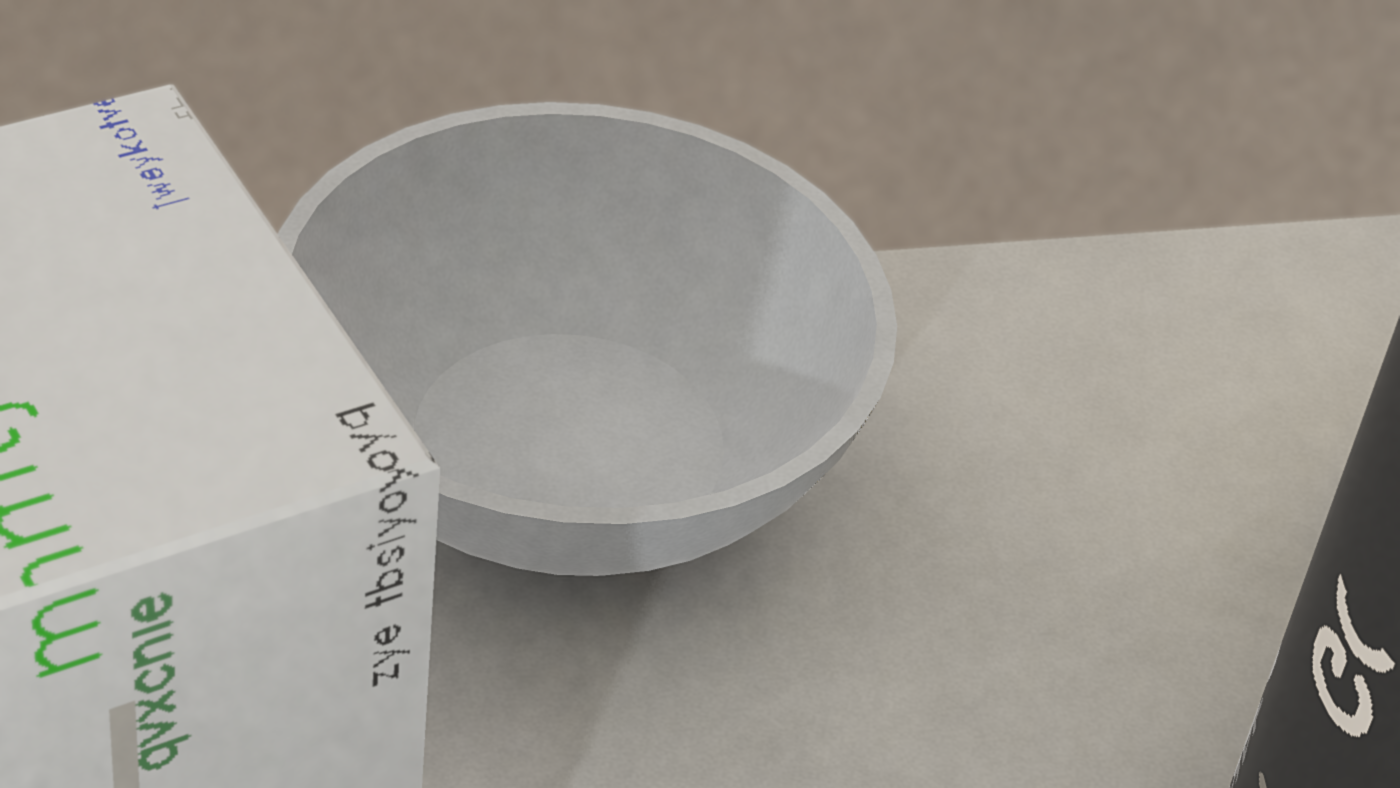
the point at <317, 322>/the point at <985, 255> farther from lens ... The point at <985, 255>.
the bowl at pixel <601, 326> depth ... 44.9 cm.
the point at <874, 411> distance from lens ... 44.9 cm.
the point at <586, 251> distance from viewpoint ... 45.0 cm.
the point at <775, 479> depth (from camera) ... 38.9 cm.
the point at <839, 348> distance from lens ... 42.6 cm.
range the point at <317, 322> to the bowl at pixel <601, 326> ... 17.6 cm.
3D distance between the point at <586, 251> and the point at <775, 479> ... 7.6 cm.
